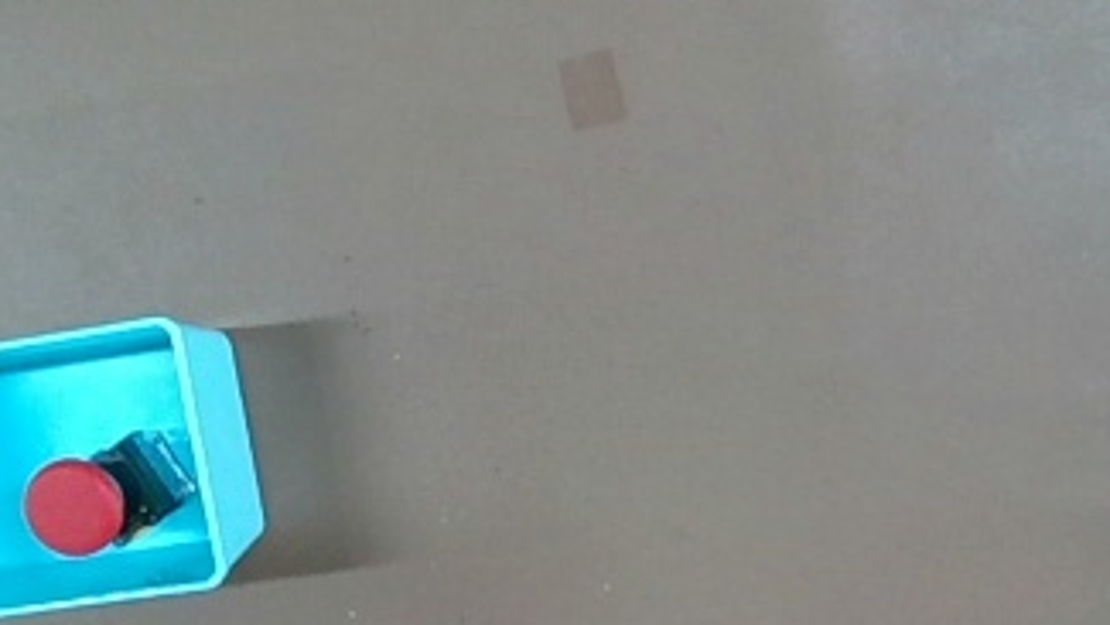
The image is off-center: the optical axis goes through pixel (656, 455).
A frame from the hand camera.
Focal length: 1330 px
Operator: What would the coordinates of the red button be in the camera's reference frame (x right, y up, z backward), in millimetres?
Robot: (-225, -17, -510)
